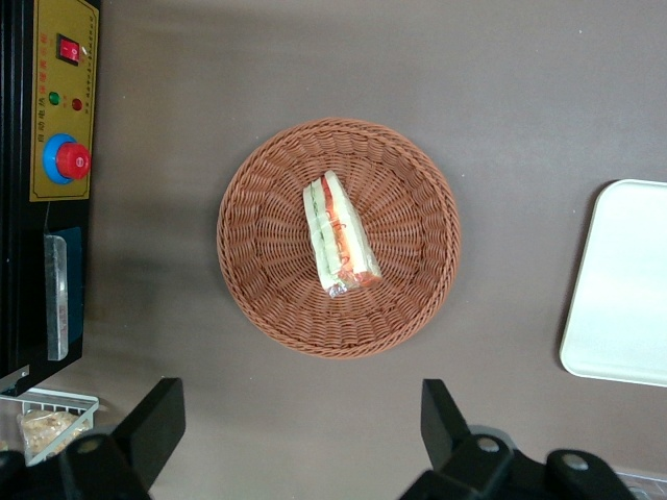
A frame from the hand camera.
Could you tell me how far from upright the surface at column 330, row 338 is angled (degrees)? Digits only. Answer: 36
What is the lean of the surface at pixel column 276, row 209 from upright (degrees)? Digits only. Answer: 88
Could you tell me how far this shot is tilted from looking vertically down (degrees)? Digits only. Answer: 12
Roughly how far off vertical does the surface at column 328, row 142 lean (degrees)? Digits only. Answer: 31
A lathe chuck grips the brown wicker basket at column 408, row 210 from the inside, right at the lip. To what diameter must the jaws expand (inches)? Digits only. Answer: 10.8
